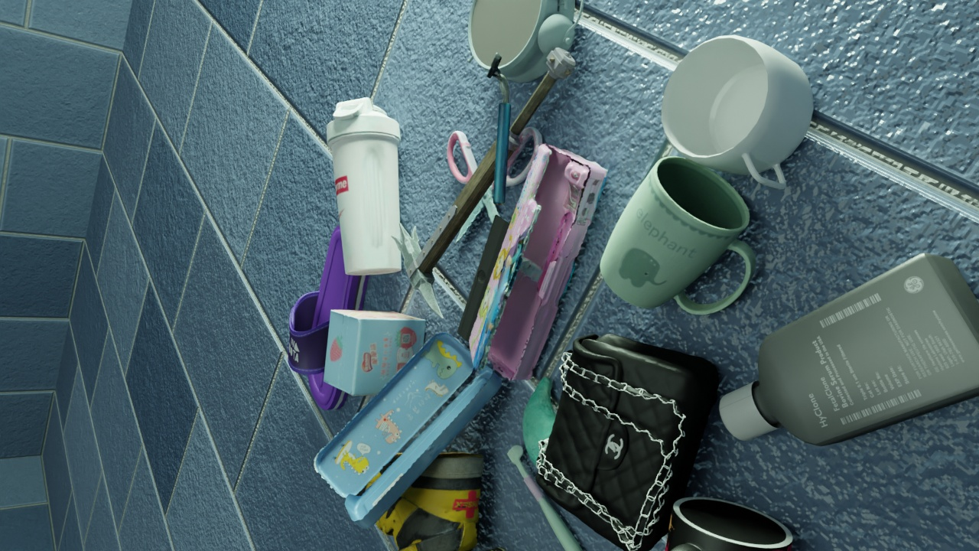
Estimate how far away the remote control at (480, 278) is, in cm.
76.3
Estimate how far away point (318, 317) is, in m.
0.95
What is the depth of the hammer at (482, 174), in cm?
74.6
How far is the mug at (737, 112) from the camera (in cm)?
51.8
